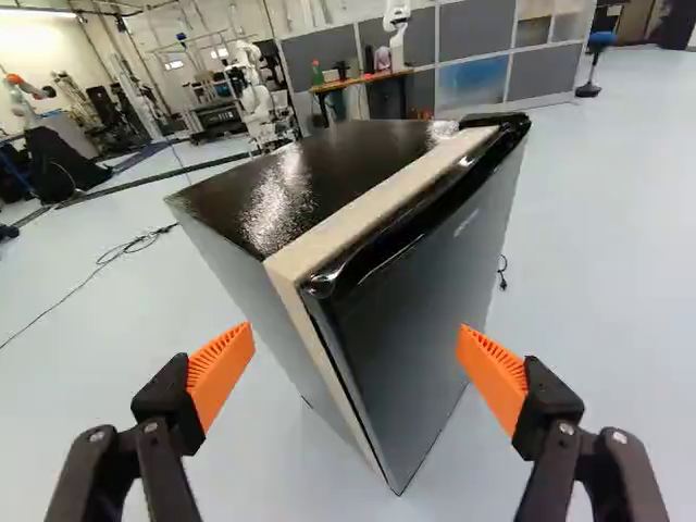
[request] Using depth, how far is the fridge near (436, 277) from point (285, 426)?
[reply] Roughly 0.82 meters.
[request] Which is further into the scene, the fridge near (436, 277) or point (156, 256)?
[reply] Looks like point (156, 256).
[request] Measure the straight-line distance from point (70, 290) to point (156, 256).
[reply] Estimated: 0.58 meters.
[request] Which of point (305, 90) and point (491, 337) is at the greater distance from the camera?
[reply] That's point (305, 90).
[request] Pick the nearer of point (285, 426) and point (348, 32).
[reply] It looks like point (285, 426) is nearer.
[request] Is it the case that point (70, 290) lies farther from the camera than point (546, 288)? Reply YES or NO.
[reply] YES
